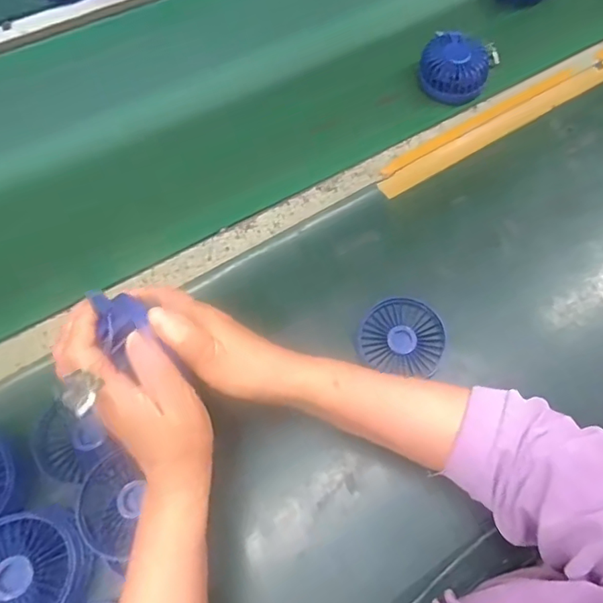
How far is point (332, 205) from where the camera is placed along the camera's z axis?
1.865 ft

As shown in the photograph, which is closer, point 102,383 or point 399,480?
point 102,383

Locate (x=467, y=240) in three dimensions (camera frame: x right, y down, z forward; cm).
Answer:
(18.6, -6.9, 55.4)

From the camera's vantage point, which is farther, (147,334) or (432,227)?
(432,227)

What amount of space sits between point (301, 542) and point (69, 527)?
7.35 inches

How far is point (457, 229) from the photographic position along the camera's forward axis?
1.836ft

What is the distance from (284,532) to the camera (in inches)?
17.88

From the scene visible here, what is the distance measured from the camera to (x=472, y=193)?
1.831 ft

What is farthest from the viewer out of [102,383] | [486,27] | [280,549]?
[486,27]

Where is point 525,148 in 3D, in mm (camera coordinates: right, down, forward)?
(257, -175, 554)

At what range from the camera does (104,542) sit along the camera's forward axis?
469 mm

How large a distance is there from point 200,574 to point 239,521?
0.064 m

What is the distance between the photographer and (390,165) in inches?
22.68

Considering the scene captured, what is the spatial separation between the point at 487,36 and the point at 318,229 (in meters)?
0.450

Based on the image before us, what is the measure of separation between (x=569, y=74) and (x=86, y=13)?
0.632 m

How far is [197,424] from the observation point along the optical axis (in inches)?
15.27

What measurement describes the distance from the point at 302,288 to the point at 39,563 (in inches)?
12.55

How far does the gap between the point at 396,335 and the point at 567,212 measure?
24.5cm

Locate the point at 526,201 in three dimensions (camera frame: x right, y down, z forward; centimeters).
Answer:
(25.1, -11.1, 54.0)

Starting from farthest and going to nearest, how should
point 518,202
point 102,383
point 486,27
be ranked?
point 486,27 → point 518,202 → point 102,383

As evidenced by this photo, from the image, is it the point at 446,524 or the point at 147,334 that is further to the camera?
the point at 446,524

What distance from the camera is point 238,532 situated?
1.485 ft

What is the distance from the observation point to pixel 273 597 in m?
0.434
